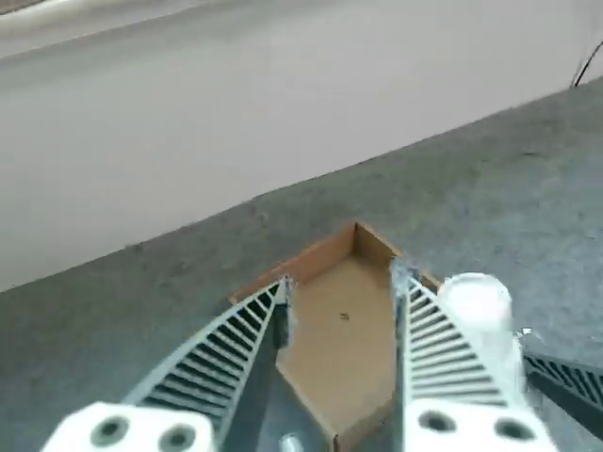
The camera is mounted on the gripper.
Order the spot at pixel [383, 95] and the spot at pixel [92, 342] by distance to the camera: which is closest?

The spot at pixel [92, 342] is nearer the lens.

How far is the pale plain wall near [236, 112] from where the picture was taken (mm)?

I'd say 458 millimetres.

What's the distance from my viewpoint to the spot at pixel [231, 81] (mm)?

Roughly 434 millimetres from the viewpoint.

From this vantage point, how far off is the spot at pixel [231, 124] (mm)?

Approximately 464 millimetres.

